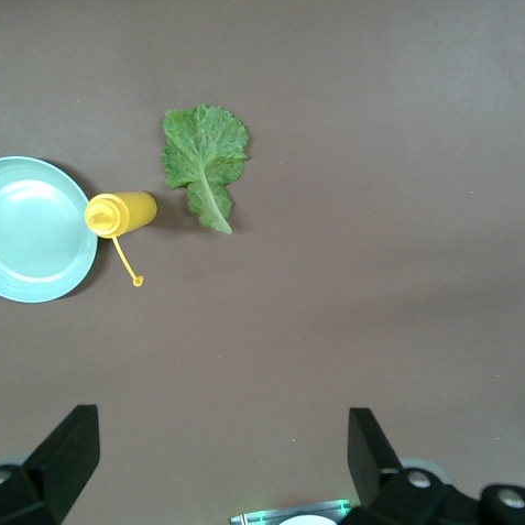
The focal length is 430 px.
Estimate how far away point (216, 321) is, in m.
0.621
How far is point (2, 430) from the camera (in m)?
0.657
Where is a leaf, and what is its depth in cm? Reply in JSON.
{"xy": [205, 155], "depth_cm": 55.5}
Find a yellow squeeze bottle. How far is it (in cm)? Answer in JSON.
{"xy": [112, 214], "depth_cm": 44.0}
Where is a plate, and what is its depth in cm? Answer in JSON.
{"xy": [24, 241], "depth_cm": 59.0}
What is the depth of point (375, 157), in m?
0.573
